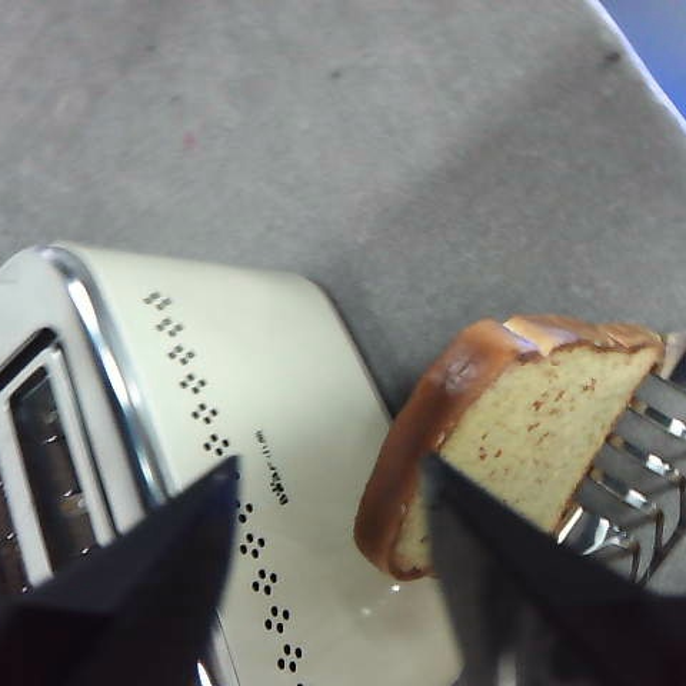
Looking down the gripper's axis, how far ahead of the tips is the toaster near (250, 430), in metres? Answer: 0.134 metres
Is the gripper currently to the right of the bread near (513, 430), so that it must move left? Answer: no
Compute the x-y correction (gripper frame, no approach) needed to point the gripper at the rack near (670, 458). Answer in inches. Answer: right 5.9 inches, down 3.1 inches
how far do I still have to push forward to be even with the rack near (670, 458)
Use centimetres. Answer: 15.1 centimetres
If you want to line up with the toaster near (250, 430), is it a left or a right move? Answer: left
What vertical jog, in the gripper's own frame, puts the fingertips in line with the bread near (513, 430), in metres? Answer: down 0.039 metres
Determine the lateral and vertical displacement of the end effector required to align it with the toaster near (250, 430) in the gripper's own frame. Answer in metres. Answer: left 0.034 metres, down 0.057 metres
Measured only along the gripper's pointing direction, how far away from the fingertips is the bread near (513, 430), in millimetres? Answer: 101 millimetres
